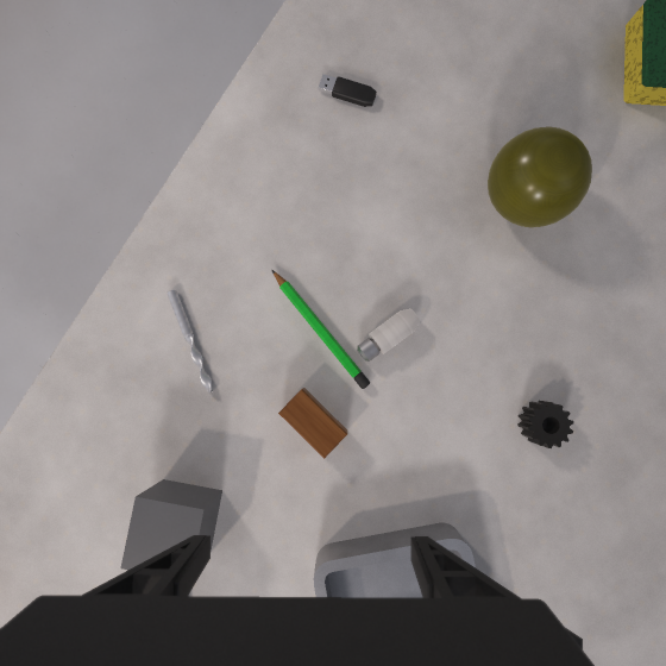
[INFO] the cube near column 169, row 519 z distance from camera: 28.5 cm
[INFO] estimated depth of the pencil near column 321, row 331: 33.1 cm
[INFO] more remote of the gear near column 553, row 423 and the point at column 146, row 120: The point at column 146, row 120
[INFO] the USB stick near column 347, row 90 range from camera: 34.6 cm
